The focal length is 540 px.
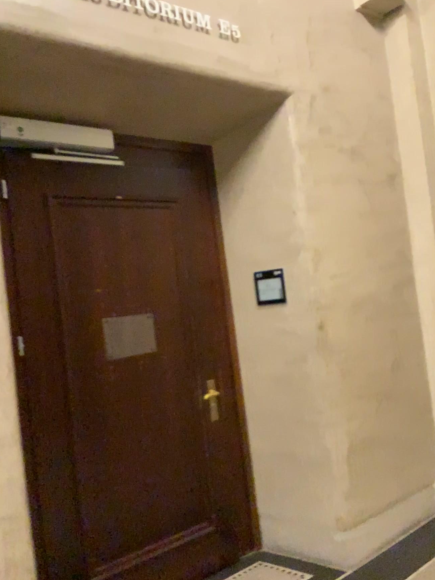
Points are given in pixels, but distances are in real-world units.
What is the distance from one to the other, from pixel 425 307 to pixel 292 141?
1521 millimetres

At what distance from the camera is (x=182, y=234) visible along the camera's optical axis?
322 cm

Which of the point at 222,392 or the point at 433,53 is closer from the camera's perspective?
the point at 222,392

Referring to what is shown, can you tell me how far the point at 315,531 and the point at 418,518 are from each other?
2.63 ft

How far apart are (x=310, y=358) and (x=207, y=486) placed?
97 centimetres

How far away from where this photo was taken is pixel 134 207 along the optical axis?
3.03 metres

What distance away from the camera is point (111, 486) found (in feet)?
9.13

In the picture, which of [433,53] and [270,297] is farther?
[433,53]

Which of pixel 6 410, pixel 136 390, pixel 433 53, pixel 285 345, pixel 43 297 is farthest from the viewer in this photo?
pixel 433 53

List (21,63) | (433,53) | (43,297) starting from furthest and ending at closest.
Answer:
(433,53) → (43,297) → (21,63)

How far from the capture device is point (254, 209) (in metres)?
3.24

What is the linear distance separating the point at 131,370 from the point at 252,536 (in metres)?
1.36

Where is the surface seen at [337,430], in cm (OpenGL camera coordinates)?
(68, -80, -306)

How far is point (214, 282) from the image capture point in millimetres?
3369

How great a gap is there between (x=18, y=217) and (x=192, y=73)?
1096 mm

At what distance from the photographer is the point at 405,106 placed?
11.9 ft

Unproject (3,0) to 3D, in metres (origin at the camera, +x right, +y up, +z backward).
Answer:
(-0.82, 1.10, -2.04)

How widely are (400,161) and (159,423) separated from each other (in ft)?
7.64

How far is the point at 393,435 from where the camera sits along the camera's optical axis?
134 inches

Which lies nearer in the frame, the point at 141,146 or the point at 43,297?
the point at 43,297

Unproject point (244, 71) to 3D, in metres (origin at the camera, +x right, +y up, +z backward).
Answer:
(0.15, 1.17, -2.86)

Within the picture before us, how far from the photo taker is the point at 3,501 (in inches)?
74.8

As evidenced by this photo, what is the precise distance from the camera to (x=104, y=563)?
8.92ft
